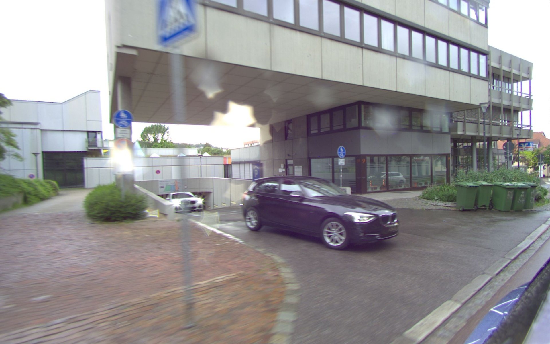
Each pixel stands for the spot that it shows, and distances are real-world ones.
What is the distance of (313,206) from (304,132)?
15695 mm

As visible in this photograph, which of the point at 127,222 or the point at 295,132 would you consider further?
the point at 295,132

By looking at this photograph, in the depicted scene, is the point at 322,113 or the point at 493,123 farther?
the point at 493,123

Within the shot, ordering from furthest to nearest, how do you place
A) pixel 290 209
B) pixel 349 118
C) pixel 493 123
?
pixel 493 123
pixel 349 118
pixel 290 209

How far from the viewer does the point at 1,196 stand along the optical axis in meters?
11.6

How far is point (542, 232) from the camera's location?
702cm

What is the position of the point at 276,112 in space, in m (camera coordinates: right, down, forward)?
(0.35, -3.81, 20.10)

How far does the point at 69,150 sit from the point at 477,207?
140 ft

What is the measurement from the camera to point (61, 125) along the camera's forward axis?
3594cm

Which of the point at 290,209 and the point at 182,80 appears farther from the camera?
the point at 290,209

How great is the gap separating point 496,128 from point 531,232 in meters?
27.5

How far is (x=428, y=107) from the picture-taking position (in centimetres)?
1982

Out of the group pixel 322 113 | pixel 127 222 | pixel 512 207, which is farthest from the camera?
pixel 322 113

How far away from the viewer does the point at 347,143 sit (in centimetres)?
1766

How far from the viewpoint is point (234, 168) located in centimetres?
3329

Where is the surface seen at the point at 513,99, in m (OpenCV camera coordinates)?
(26.03, -7.13, 30.57)

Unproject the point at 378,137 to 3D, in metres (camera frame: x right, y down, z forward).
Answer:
(6.62, -1.84, 17.50)

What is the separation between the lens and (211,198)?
106 feet

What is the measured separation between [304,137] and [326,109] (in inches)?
113

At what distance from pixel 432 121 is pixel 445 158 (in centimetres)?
338

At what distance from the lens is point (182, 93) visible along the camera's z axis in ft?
8.37

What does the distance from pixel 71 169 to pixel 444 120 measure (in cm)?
4230

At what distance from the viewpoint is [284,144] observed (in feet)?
78.0
